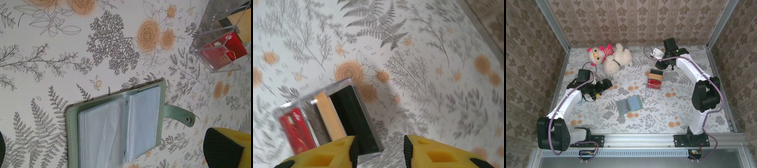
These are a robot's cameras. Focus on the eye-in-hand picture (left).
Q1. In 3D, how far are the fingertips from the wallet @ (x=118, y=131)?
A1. Approx. 16.2 cm

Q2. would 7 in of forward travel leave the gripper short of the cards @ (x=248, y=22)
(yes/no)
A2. Yes

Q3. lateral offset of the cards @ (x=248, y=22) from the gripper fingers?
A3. Right by 22.8 cm

